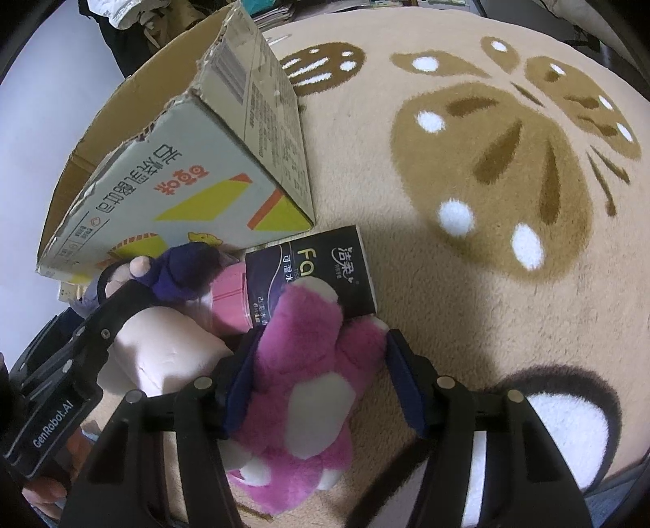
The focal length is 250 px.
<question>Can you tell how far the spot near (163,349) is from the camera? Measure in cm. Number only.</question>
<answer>9.8</answer>
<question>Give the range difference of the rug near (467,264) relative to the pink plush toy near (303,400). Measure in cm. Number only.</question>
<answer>3.5</answer>
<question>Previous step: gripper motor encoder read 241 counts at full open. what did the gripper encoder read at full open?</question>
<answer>241 counts</answer>
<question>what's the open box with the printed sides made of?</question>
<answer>Cardboard</answer>
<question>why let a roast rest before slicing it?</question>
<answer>Resting helps the meat hold on to its juices when it's cut.</answer>
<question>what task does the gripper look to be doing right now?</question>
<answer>It seems to be picking up a pink and white plush toy.</answer>
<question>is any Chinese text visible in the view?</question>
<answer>Yes, there is</answer>
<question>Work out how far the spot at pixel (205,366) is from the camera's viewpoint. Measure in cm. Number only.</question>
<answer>10.0</answer>
